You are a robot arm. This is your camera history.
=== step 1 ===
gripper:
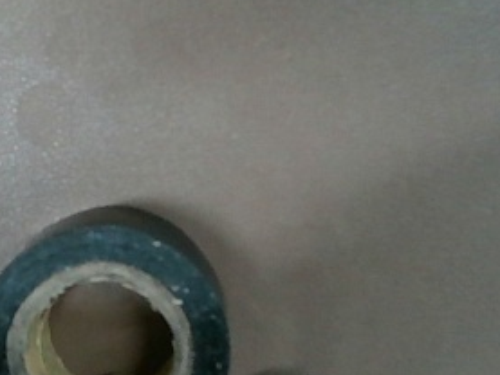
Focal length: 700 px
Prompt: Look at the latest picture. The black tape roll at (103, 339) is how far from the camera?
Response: Looking through the camera, the black tape roll at (103, 339) is about 15.4cm away.

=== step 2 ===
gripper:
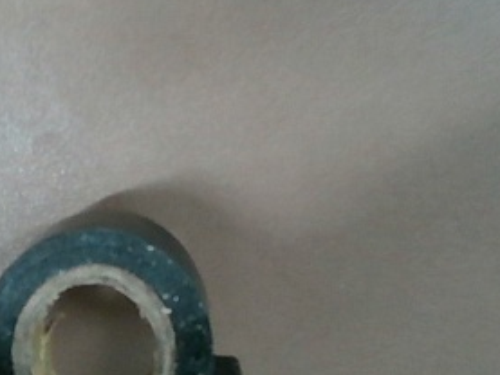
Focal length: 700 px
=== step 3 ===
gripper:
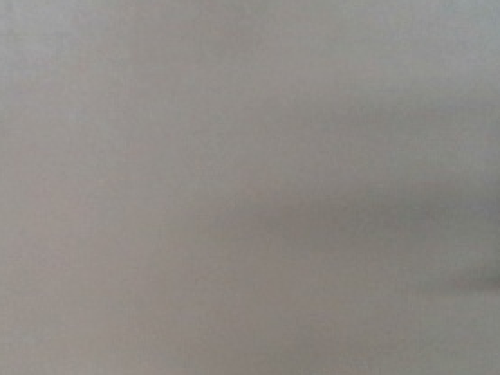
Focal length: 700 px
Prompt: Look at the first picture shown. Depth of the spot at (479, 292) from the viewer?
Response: Looking through the camera, the spot at (479, 292) is about 15.9cm away.

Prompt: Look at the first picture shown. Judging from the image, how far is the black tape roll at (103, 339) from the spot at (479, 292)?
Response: The spot at (479, 292) lies at a distance from the black tape roll at (103, 339) of about 8.2cm.

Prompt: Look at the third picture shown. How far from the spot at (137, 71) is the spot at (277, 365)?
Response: As the crow flies, the spot at (277, 365) to the spot at (137, 71) is 30.2cm.

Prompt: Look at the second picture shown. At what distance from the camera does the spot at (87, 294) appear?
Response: The estimated depth of the spot at (87, 294) from the camera is 17.2cm.

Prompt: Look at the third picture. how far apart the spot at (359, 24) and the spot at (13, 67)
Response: The spot at (13, 67) lies at a distance from the spot at (359, 24) of about 30.2cm.

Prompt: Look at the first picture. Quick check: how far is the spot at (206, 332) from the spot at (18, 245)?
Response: The Euclidean distance from the spot at (206, 332) to the spot at (18, 245) measures 4.8cm.

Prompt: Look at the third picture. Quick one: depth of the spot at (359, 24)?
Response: The camera sees the spot at (359, 24) at a depth of 61.4cm.

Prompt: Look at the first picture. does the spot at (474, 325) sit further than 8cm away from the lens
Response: yes

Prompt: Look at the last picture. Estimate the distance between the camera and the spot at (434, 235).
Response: The camera sees the spot at (434, 235) at a depth of 66.2cm.

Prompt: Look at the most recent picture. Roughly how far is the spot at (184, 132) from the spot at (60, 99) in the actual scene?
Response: The distance of the spot at (184, 132) from the spot at (60, 99) is about 11.3cm.

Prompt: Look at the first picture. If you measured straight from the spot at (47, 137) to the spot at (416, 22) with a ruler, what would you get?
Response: The 3D distance between the spot at (47, 137) and the spot at (416, 22) comes to 8.0cm.

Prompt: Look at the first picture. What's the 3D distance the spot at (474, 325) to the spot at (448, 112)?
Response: Between the spot at (474, 325) and the spot at (448, 112), the distance is 4.7cm.

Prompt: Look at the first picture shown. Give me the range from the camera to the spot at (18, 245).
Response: The spot at (18, 245) appears at a camera distance of 15.1cm.

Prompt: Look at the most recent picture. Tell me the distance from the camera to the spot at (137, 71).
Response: The distance between the lens and the spot at (137, 71) is 59.9cm.

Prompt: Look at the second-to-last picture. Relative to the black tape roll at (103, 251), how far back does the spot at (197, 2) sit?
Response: With the black tape roll at (103, 251) set to zero depth, the spot at (197, 2) sits at 2.2cm.

